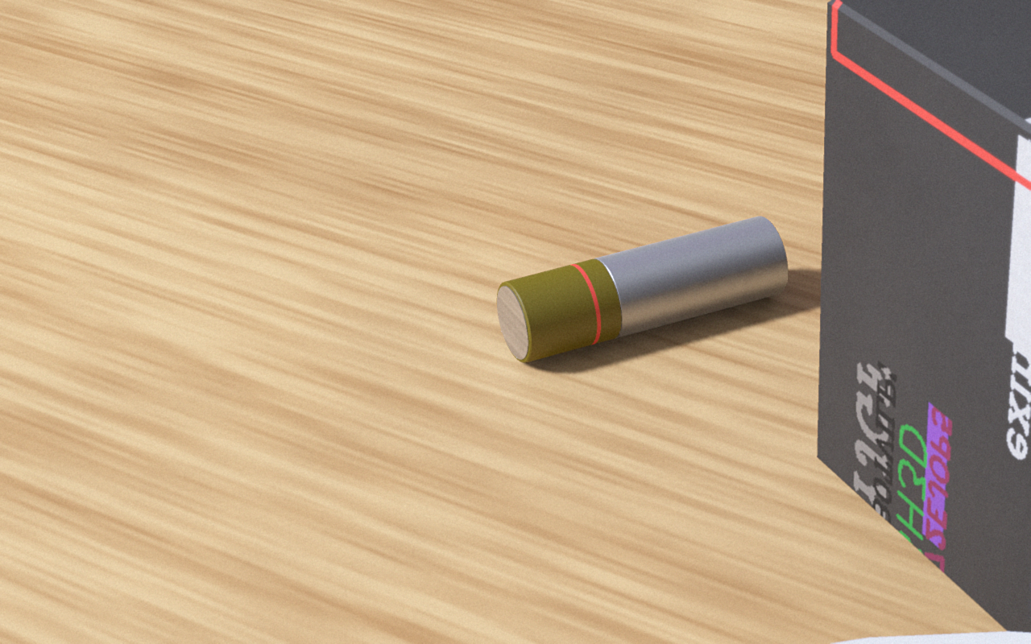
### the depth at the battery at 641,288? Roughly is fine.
43 centimeters

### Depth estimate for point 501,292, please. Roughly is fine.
44 centimeters

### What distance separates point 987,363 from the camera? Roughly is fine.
35 centimeters

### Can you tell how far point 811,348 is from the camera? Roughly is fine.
44 centimeters

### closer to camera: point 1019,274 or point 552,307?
Point 1019,274

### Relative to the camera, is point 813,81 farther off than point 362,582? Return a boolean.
True

